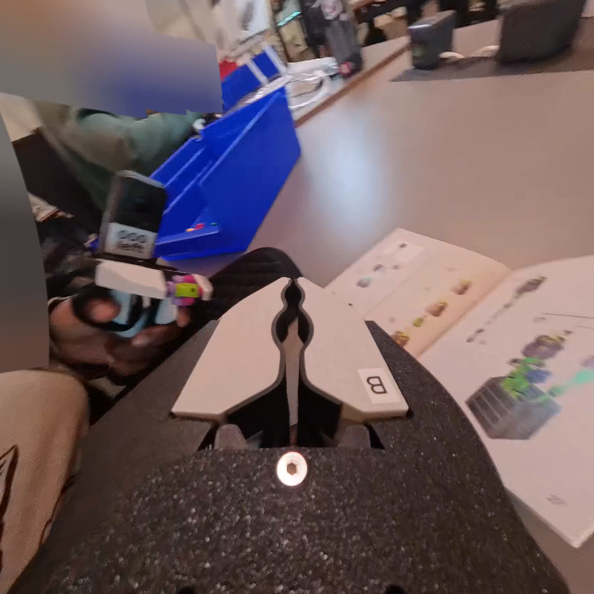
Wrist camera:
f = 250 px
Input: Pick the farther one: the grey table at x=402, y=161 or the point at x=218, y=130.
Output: The point at x=218, y=130 is further away.
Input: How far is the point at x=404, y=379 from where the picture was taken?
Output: 7.3cm.
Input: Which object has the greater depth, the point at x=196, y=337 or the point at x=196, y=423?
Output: That would be the point at x=196, y=337.
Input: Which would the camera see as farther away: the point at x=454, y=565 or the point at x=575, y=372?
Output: The point at x=575, y=372, it's more distant.
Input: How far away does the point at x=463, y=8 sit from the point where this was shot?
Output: Approximately 161.8cm.
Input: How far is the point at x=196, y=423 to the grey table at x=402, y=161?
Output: About 36.2cm, straight-line.
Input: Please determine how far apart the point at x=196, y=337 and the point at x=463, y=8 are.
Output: 267.6cm or so.
